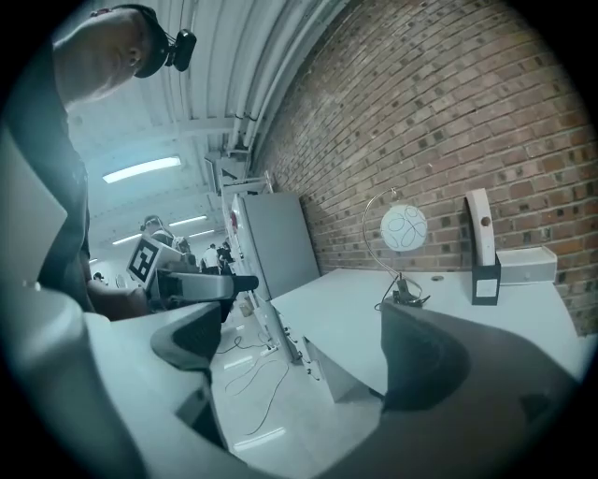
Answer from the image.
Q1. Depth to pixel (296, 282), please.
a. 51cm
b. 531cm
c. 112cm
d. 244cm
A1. c.

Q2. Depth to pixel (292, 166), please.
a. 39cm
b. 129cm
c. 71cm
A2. b.

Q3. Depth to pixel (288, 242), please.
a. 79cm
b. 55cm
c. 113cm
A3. c.

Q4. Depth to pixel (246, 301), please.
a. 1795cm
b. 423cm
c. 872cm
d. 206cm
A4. d.

